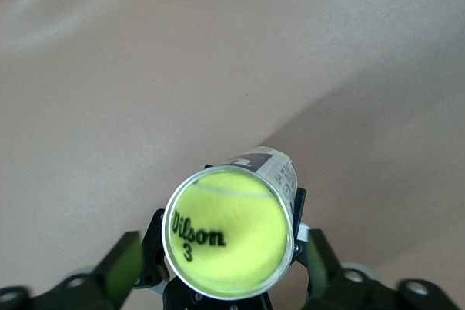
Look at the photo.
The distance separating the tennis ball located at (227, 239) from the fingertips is 5 mm.
